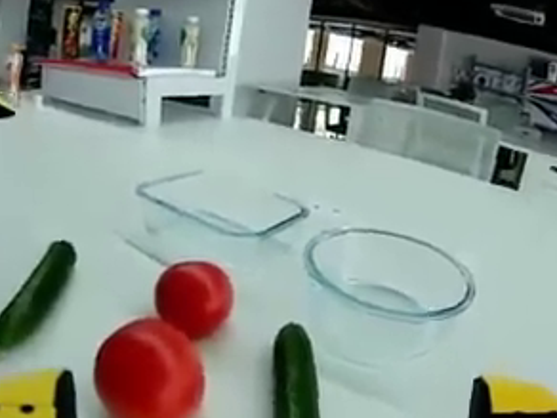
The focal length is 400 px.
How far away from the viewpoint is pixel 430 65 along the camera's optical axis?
558.8 cm

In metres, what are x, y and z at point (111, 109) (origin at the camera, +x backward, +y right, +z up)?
(-1.156, -0.523, 0.308)

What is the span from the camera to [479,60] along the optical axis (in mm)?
5307

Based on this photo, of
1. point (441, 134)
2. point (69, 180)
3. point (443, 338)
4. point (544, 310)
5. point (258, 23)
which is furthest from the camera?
point (258, 23)

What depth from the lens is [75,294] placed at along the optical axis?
0.35m

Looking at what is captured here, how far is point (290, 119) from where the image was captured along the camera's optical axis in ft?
11.76

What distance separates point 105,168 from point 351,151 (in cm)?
69.5

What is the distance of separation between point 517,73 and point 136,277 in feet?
20.99

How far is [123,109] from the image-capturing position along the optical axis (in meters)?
1.12

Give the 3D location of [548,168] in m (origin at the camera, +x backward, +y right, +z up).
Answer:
(-1.970, 1.589, 0.213)

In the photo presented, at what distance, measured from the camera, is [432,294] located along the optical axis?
405mm

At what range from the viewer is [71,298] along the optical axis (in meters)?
0.35

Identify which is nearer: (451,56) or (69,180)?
(69,180)

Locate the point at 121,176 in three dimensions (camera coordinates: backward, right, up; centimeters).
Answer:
(-68.2, -28.2, 5.6)

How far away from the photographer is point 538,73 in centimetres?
492.2

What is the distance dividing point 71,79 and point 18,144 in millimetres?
567

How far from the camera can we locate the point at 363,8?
5495 mm

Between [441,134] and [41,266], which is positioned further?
[441,134]

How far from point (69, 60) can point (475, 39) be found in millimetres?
5896

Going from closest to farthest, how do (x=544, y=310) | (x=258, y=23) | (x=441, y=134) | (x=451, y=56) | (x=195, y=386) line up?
1. (x=195, y=386)
2. (x=544, y=310)
3. (x=441, y=134)
4. (x=258, y=23)
5. (x=451, y=56)

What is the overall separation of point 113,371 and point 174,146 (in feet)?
2.50

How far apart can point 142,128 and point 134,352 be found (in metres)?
0.93
